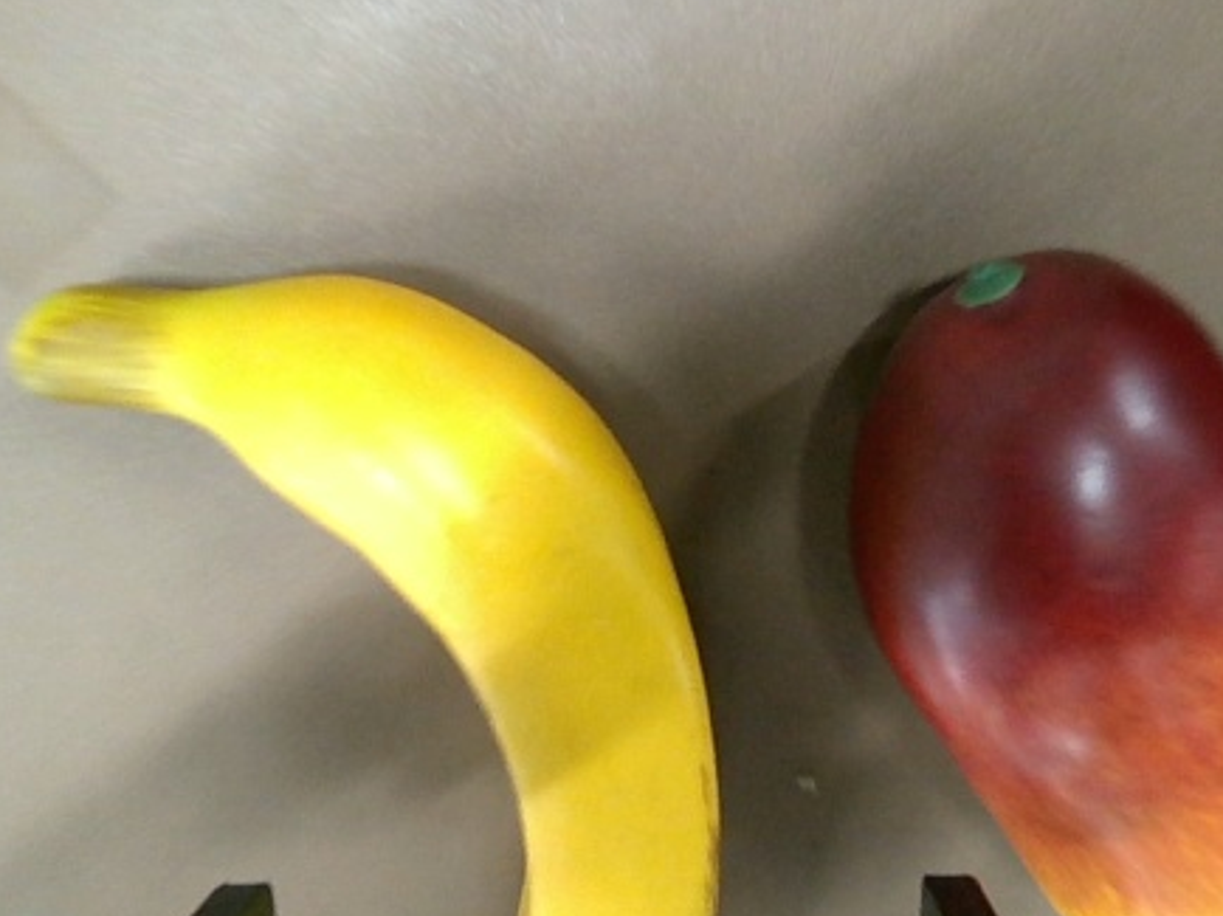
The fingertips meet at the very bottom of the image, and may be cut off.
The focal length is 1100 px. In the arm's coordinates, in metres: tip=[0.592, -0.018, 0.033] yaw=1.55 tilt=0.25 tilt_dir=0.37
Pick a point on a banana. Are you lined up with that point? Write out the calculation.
Banana: pixel (528, 565)
Where the gripper would land: (603, 878)
Offset right in the picture: about -0.008 m
Offset up in the picture: about 0.052 m
Picture right, in the arm's axes = (cos(yaw), sin(yaw)) = (cos(1.55), sin(1.55)) = (0.021, 1.000)
Picture up, in the arm's axes = (-sin(yaw), cos(yaw)) = (-1.000, 0.021)
Move = offset right * picture right + offset up * picture up = -0.008 * (0.021, 1.000) + 0.052 * (-1.000, 0.021) = (-0.052, -0.007) m
Target = tip + move = (0.592, -0.018) + (-0.052, -0.007) = (0.540, -0.025) m
Distance to move = sqrt((-0.052)^2 + (-0.007)^2) = 0.052 m
Lined up (within 0.02 m)? 0.052 >= 0.02, so no
